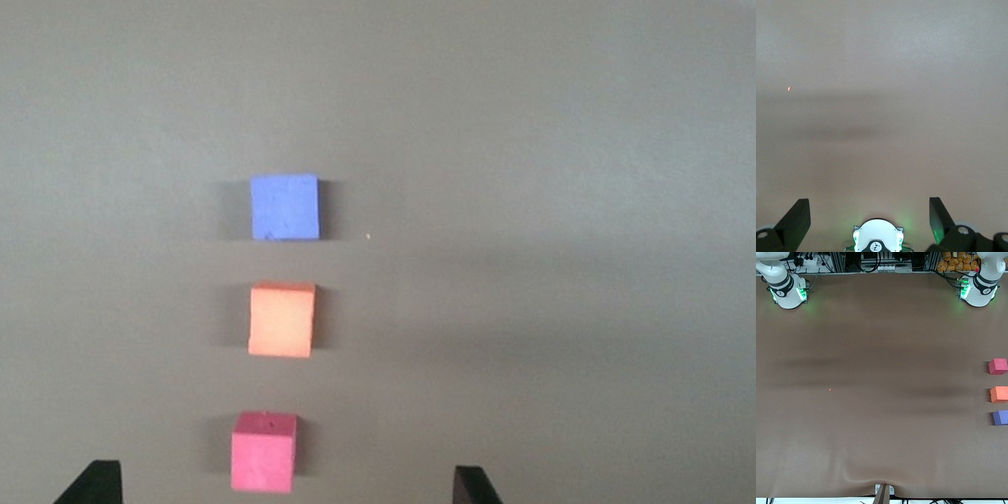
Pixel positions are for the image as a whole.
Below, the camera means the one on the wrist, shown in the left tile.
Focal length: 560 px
- From the fingertips, how far forward (along the gripper axis) is the pinkish-red cube at (262, 455)? Reply in plain English.
- I'd say 37.7cm.
- With depth held fixed, what translation aligns the gripper with the purple-blue cube at (287, 208)? Reply in plain English.
- The offset is 2.5cm to the left and 10.1cm up.
- How far must you still advance to be level with the purple-blue cube at (287, 208)? Reply in plain English.
- Still 36.7cm.
- left/right distance from the fingertips to the pinkish-red cube at (262, 455)
Reply in plain English.
- Probably 5.0cm to the left.
